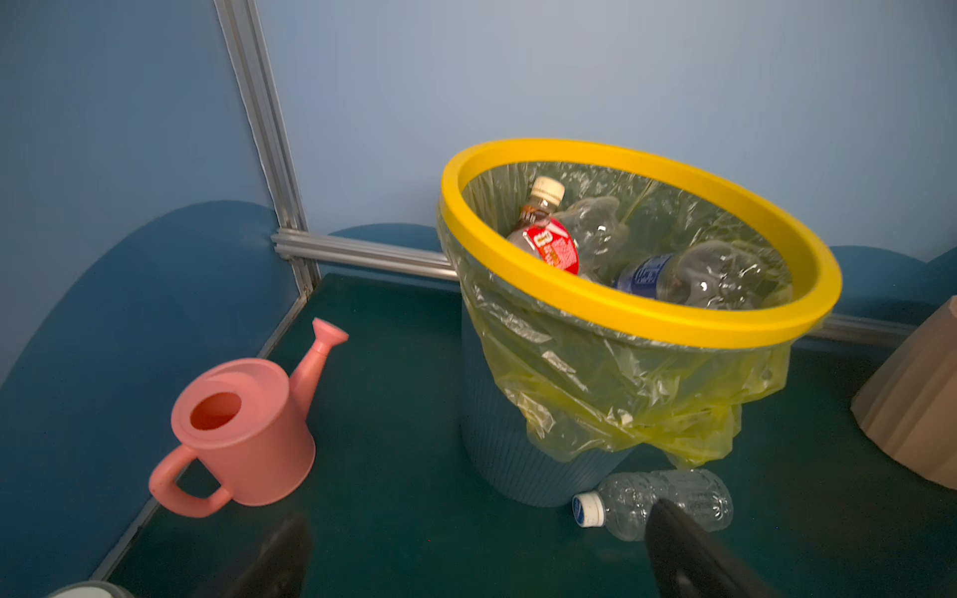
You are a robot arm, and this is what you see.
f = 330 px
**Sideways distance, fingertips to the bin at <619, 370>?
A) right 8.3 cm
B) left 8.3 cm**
A

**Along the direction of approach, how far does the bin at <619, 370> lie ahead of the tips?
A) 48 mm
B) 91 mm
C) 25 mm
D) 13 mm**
B

